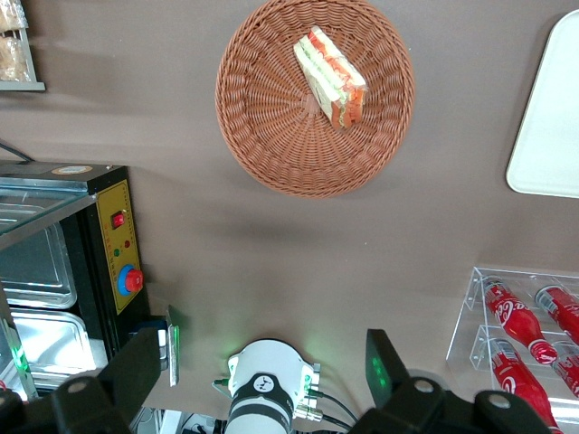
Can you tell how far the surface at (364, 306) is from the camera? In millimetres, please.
705
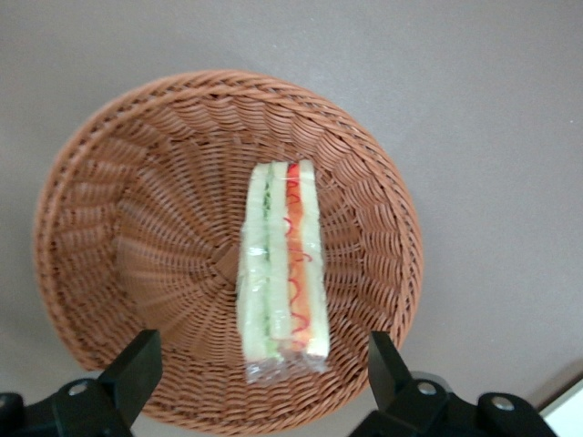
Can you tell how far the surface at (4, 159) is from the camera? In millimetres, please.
305
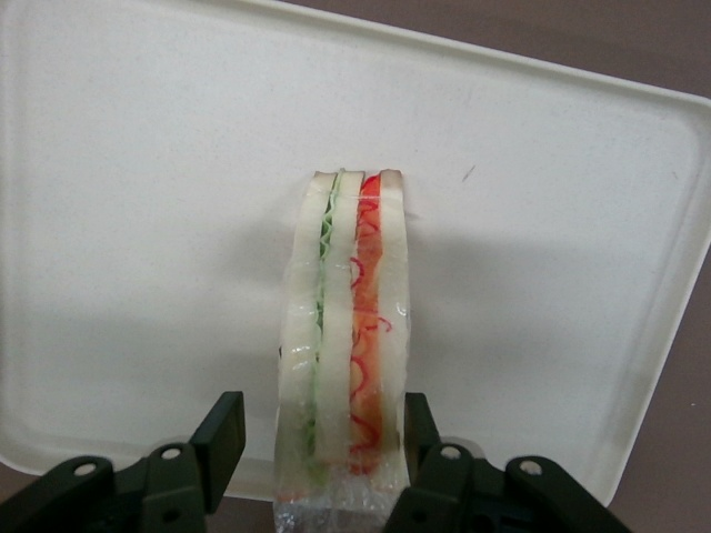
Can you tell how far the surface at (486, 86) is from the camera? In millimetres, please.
218
